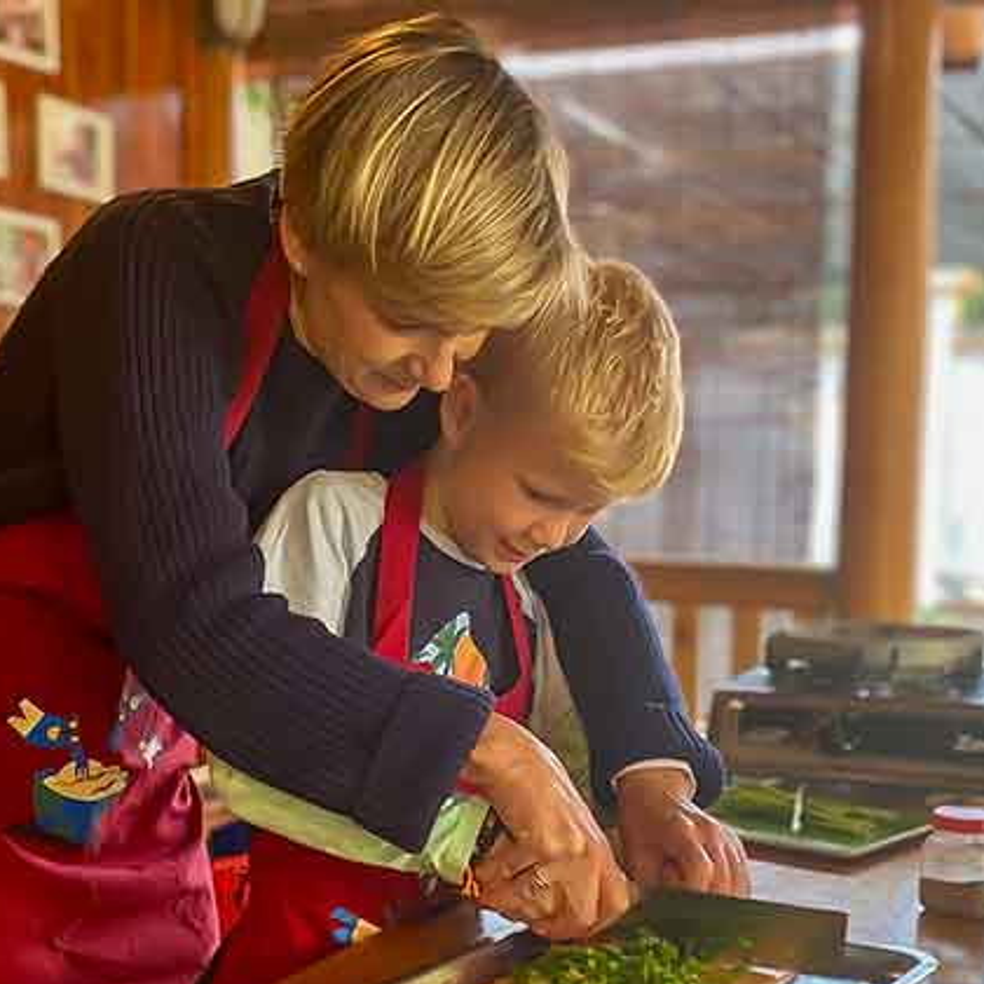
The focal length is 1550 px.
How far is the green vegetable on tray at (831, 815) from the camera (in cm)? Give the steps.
Endpoints: (716, 801), (921, 827)
Real size ~ 18.8 cm
Apparent size = sqrt((921 - 716)**2 + (827 - 801)**2) = 207 px
Depth = focal length * real size / apparent size = 1550 * 18.8 / 207 = 140.8 cm
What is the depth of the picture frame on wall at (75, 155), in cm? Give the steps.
Endpoints: (76, 102), (76, 198)
Real size ~ 22.1 cm
Apparent size = 198 - 102 = 96 px
Depth = focal length * real size / apparent size = 1550 * 22.1 / 96 = 356.8 cm
